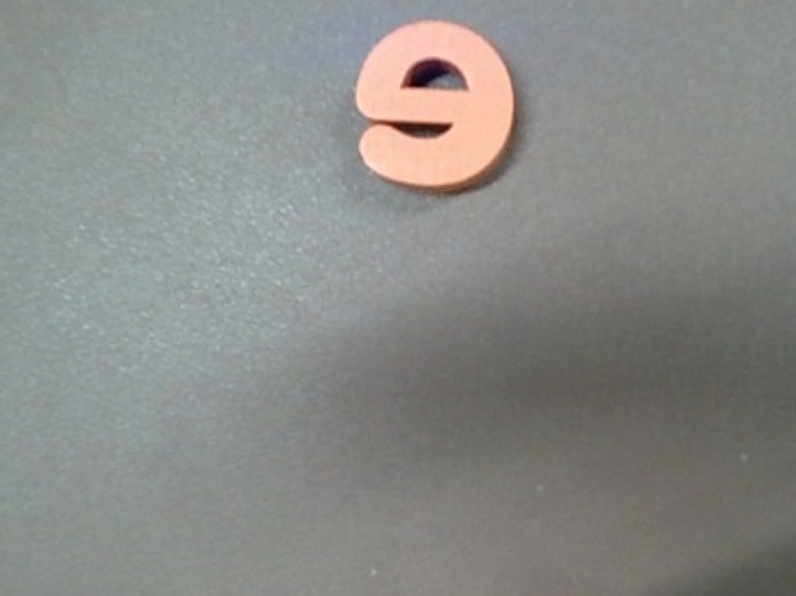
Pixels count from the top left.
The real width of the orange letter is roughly 26 mm.
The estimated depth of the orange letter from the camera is 135 mm.
